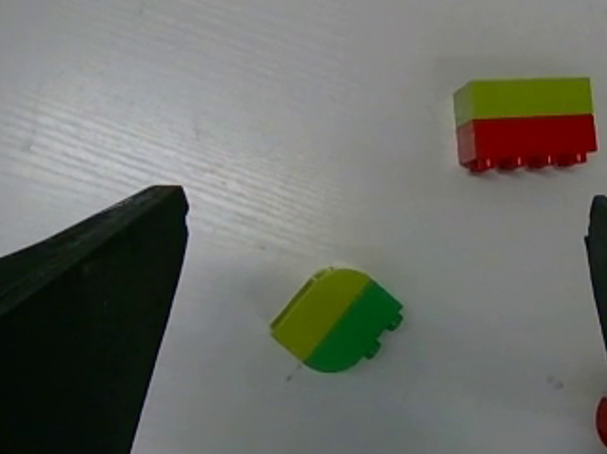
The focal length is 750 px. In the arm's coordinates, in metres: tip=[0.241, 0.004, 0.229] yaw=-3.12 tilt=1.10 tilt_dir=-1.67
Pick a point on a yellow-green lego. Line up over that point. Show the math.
Yellow-green lego: pixel (333, 322)
Where the gripper would land: (300, 247)
Error right in the picture ≈ 0.013 m
Error up in the picture ≈ -0.033 m
Picture right, in the arm's axes = (cos(yaw), sin(yaw)) = (cos(-3.12), sin(-3.12)) = (-1.000, -0.022)
Picture up, in the arm's axes = (-sin(yaw), cos(yaw)) = (0.022, -1.000)
Move = error right × picture right + error up × picture up = 0.013 × (-1.000, -0.022) + (-0.033) × (0.022, -1.000) = (-0.014, 0.033) m
Goal = tip + move = (0.241, 0.004) + (-0.014, 0.033) = (0.227, 0.037) m
Distance to move = √((-0.014)² + 0.033²) = 0.036 m
Lined up before moving (within 0.02 m)? 0.036 ≥ 0.02, so no
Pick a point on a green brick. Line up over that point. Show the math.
Green brick: pixel (485, 99)
Where the gripper would land: (300, 247)
Error right in the picture ≈ 0.084 m
Error up in the picture ≈ 0.071 m
Picture right, in the arm's axes = (cos(yaw), sin(yaw)) = (cos(-3.12), sin(-3.12)) = (-1.000, -0.022)
Picture up, in the arm's axes = (-sin(yaw), cos(yaw)) = (0.022, -1.000)
Move = error right × picture right + error up × picture up = 0.084 × (-1.000, -0.022) + 0.071 × (0.022, -1.000) = (-0.082, -0.073) m
Goal = tip + move = (0.241, 0.004) + (-0.082, -0.073) = (0.159, -0.069) m
Distance to move = √((-0.082)² + (-0.073)²) = 0.110 m
Lined up before moving (within 0.02 m)? 0.110 ≥ 0.02, so no
